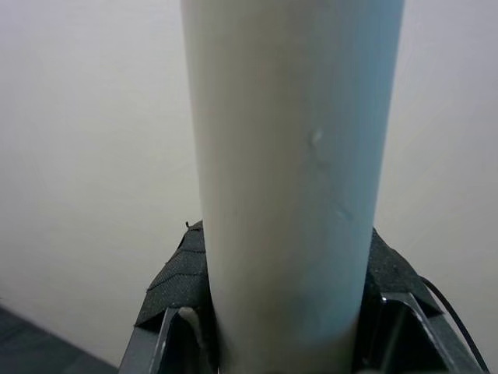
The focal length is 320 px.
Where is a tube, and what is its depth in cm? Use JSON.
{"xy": [291, 187], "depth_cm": 5.4}
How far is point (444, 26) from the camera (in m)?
0.320
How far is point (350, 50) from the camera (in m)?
0.050
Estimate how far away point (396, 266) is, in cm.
6.8
